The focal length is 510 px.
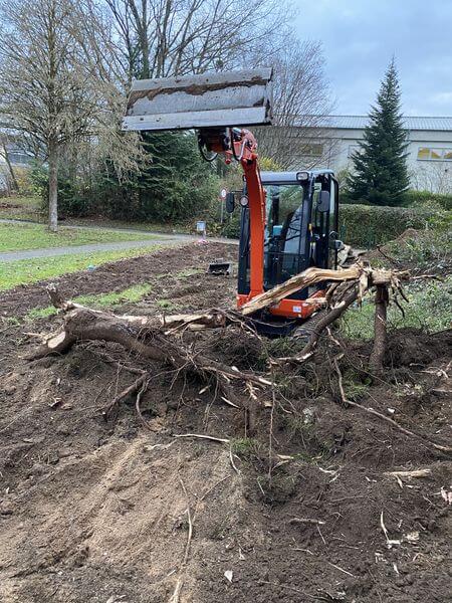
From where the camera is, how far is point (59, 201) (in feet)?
95.2

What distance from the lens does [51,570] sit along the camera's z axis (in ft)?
9.62

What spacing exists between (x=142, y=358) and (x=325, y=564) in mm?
2727

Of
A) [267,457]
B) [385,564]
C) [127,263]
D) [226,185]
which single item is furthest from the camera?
[226,185]

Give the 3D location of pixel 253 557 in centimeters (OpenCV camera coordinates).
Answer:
(16, 146, 292)

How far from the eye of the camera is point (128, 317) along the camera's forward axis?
5.33 m

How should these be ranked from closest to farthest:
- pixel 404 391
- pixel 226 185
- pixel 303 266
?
pixel 404 391 → pixel 303 266 → pixel 226 185

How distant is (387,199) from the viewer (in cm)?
2973

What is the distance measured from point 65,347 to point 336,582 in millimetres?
3810

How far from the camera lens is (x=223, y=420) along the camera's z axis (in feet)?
14.4

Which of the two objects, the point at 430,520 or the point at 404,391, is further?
the point at 404,391

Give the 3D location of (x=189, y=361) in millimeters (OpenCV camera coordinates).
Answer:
(-331, 539, 4621)

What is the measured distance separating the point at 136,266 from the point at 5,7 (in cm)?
1232

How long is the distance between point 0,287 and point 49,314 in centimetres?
260

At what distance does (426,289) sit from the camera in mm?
9703

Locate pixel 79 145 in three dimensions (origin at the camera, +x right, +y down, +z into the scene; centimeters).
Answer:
(-594, -635, 2083)

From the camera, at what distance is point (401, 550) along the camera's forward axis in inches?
115

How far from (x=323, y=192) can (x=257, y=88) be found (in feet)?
6.11

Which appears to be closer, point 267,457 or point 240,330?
point 267,457

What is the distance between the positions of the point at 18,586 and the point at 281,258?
192 inches

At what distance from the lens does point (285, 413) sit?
4273 millimetres

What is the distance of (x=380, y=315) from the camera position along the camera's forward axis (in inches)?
206

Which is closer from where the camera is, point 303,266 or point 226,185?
point 303,266
